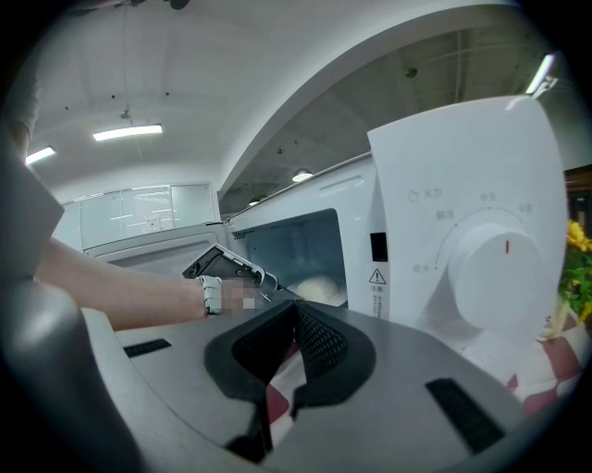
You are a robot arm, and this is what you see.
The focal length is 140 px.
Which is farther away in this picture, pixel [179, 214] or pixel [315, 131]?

Pixel [315, 131]

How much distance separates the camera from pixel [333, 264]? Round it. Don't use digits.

Forty-four centimetres

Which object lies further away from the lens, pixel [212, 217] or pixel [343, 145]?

Pixel [343, 145]

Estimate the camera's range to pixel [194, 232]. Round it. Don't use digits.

Twenty-seven centimetres

